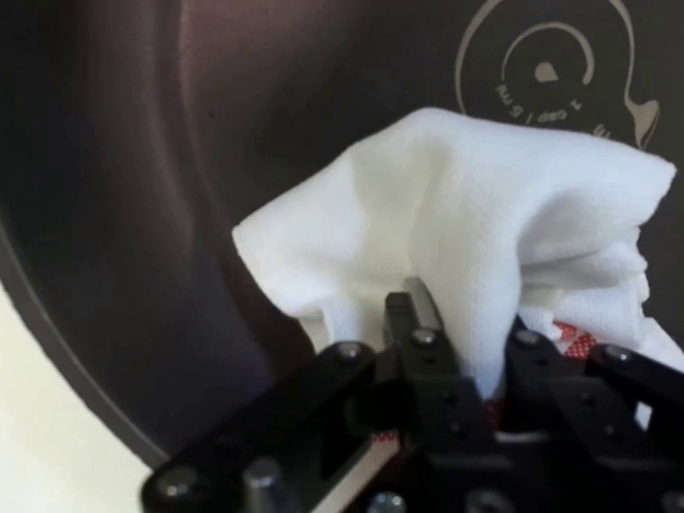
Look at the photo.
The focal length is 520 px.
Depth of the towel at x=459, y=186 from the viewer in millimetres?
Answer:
134
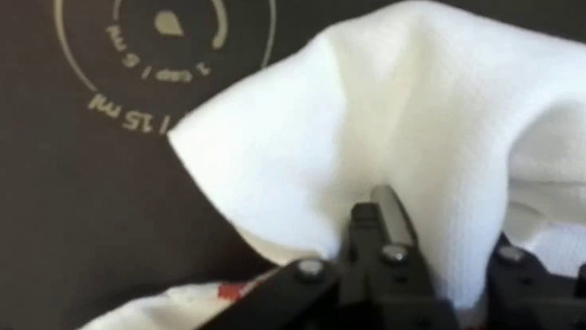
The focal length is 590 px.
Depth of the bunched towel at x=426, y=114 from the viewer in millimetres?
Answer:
139
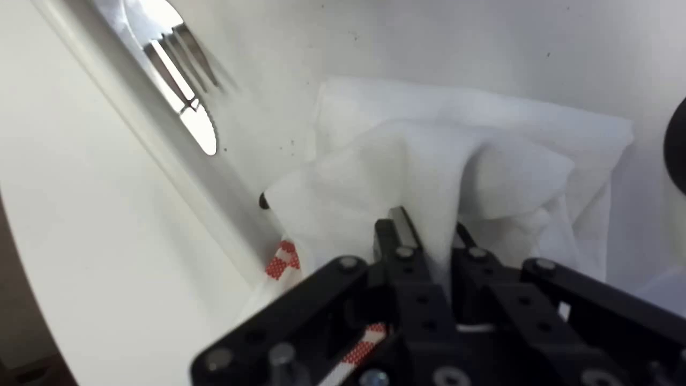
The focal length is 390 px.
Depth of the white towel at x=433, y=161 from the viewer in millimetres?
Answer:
143
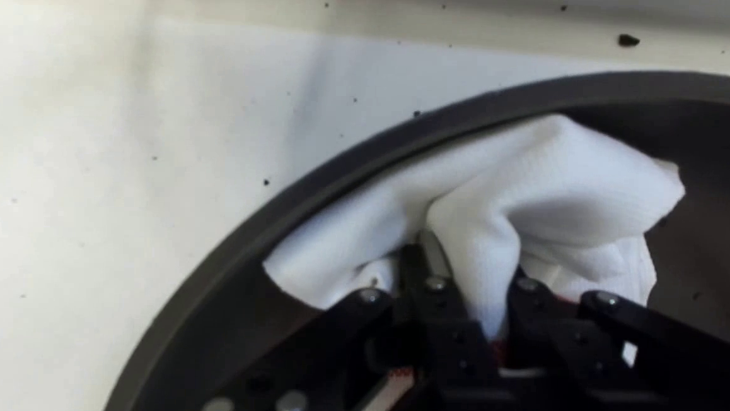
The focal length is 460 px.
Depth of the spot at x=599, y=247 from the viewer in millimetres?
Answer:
148
